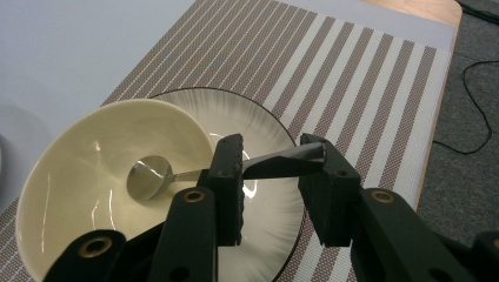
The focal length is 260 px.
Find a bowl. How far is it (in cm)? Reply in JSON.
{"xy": [77, 201], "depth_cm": 18.0}
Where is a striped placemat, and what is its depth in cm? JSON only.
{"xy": [347, 80], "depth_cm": 26.3}
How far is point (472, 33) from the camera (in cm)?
110.9
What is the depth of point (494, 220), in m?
0.783
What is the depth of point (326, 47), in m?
0.284
